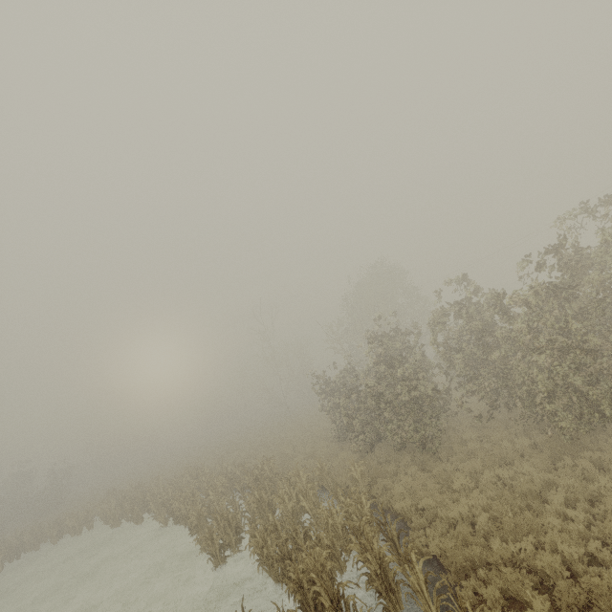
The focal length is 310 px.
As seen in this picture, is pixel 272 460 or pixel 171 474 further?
pixel 171 474

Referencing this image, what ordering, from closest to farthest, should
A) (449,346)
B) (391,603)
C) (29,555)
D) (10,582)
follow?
(391,603) < (449,346) < (10,582) < (29,555)

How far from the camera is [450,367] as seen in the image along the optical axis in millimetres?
15734

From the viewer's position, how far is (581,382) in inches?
346

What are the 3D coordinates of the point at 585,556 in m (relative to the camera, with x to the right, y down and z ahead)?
(5.78, 5.16, 6.32)

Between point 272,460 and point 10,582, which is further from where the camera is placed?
point 10,582

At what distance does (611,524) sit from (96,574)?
2326cm

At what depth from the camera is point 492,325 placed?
14539 millimetres

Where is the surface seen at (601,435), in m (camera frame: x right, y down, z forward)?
(9.84, 4.32, 10.20)

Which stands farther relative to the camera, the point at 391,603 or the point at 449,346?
the point at 449,346

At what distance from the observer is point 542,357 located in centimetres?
994

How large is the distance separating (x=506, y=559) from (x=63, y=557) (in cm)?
2870

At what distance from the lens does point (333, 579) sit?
25.3ft

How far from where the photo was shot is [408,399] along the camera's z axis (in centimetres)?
1339

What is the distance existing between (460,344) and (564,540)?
9.49 m

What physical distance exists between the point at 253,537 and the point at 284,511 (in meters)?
1.51

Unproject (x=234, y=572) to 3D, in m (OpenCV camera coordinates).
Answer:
(-2.75, 10.28, 11.81)

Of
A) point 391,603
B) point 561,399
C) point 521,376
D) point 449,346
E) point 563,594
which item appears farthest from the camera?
point 449,346

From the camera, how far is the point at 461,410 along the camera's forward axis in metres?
17.9

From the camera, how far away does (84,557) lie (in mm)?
20109

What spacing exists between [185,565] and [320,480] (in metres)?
7.11

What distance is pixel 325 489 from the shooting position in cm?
1503
